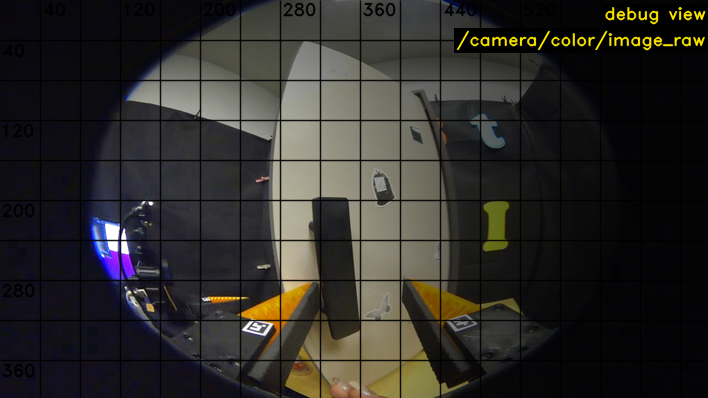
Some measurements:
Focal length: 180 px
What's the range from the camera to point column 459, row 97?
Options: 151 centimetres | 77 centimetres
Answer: 77 centimetres
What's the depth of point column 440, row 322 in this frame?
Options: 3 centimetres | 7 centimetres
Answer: 7 centimetres
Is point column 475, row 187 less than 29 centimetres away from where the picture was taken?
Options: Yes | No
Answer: No
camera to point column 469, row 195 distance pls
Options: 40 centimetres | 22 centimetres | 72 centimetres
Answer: 72 centimetres
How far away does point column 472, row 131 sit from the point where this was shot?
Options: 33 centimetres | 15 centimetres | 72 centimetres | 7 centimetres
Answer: 72 centimetres
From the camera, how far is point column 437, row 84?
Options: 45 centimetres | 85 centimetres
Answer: 85 centimetres
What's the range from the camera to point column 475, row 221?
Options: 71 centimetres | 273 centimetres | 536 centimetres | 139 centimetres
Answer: 71 centimetres
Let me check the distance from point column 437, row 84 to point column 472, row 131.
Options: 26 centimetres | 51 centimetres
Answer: 51 centimetres
